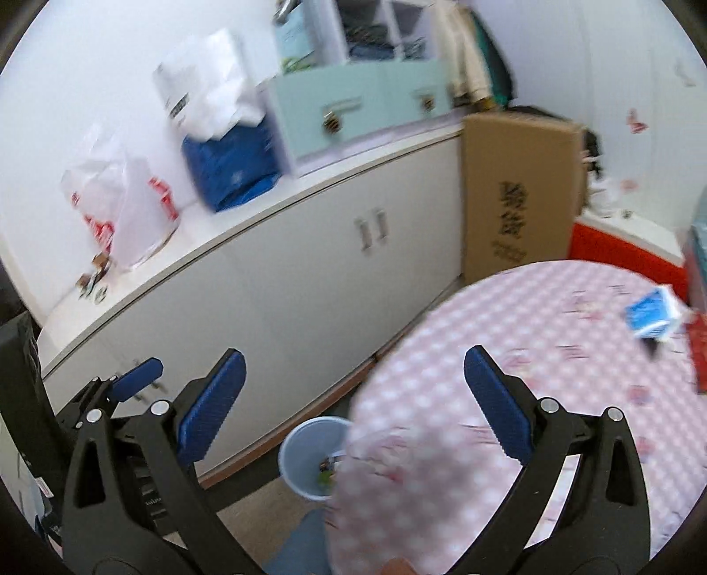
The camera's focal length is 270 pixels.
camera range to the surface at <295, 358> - 0.790 m
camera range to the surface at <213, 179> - 0.606 m
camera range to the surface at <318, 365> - 0.870 m
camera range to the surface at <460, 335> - 0.291 m
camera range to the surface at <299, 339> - 0.772 m
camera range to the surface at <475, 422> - 0.206 m
